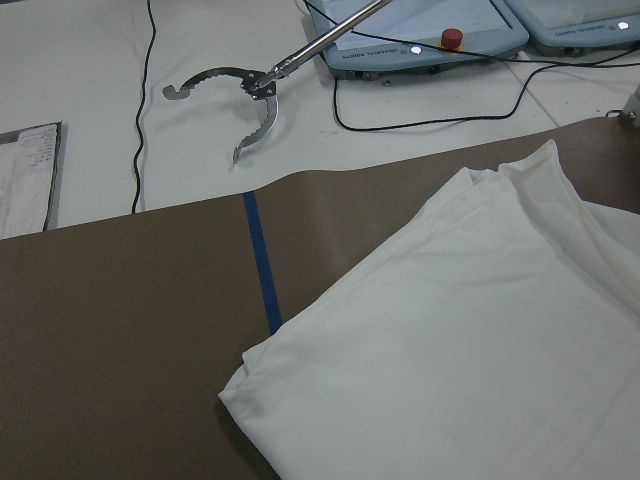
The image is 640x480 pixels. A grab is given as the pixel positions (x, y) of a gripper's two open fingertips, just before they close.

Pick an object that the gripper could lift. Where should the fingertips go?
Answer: [[520, 206], [576, 188]]

